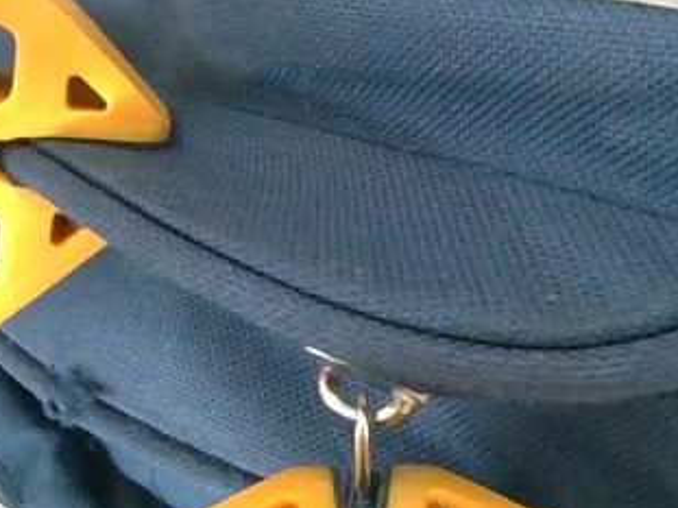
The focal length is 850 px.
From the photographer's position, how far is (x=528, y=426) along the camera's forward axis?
0.120m

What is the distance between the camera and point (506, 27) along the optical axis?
114mm

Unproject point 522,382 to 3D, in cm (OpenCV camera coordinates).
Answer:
(2.2, 1.5, 10.0)

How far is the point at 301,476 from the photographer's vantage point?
89mm

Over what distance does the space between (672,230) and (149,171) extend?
6.9cm

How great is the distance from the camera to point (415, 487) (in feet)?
0.282

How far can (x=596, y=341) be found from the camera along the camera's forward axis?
9.8 centimetres

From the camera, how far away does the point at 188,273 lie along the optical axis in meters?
0.110

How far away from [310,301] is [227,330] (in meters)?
0.027

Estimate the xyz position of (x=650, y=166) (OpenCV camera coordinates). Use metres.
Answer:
(0.039, -0.011, 0.105)

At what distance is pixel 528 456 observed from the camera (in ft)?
0.397

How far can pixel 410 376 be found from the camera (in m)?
0.104
